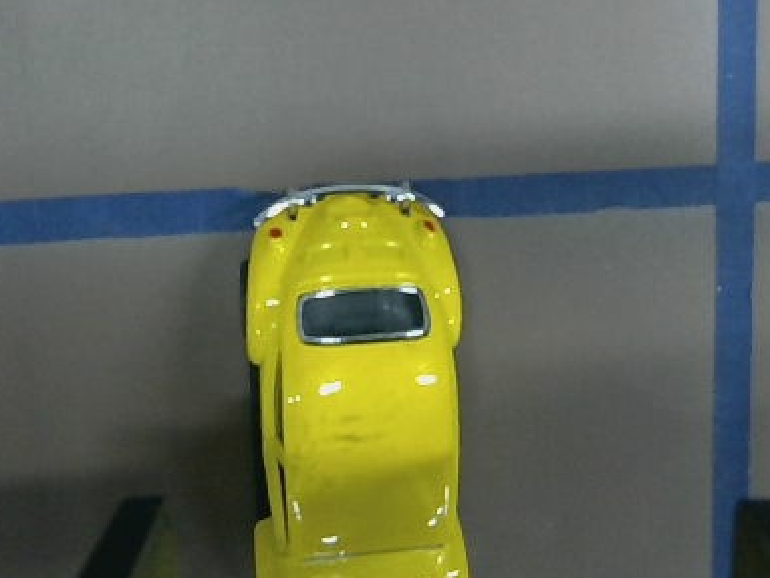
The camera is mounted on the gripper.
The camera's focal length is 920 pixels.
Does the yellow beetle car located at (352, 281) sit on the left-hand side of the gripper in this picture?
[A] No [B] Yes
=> [B]
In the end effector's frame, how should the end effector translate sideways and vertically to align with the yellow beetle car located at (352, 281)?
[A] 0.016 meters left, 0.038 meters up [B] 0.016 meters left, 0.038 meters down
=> [A]
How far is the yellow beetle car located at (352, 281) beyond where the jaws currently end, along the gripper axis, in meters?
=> 0.018 meters
